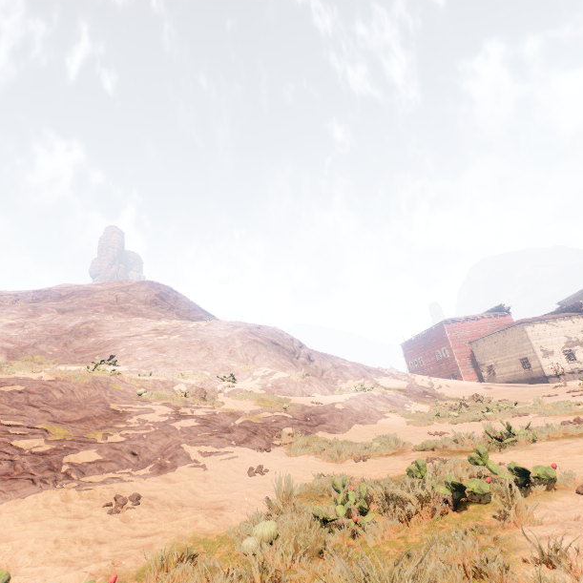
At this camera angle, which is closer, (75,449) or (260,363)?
(75,449)

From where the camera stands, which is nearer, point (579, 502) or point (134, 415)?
point (579, 502)

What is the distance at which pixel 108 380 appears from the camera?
1072 cm

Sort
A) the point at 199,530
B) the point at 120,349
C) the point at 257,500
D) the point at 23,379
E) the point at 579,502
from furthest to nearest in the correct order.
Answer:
the point at 120,349, the point at 23,379, the point at 257,500, the point at 199,530, the point at 579,502

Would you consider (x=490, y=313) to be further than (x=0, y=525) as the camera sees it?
Yes

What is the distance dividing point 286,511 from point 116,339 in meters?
20.6

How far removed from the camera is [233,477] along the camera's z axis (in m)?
6.39

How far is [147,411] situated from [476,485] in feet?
29.1

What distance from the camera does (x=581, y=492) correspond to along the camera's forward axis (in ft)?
10.6

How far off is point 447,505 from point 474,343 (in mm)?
49047

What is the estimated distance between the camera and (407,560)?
2462 mm

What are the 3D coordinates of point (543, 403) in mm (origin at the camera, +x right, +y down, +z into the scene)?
(9588, 4298, 11706)

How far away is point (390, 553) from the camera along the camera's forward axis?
2.68 meters

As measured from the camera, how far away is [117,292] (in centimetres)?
3417

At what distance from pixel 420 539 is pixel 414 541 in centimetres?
6

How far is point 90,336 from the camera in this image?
68.8ft

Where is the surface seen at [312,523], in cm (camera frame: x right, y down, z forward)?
(22, 250, 326)

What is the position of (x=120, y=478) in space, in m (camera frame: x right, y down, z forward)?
(-3.37, 3.71, 5.97)

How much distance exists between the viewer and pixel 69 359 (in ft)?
57.4

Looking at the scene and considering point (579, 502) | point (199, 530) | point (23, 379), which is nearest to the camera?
point (579, 502)

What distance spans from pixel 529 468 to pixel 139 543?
534 centimetres

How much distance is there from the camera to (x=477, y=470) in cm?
449

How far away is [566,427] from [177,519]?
25.8 feet
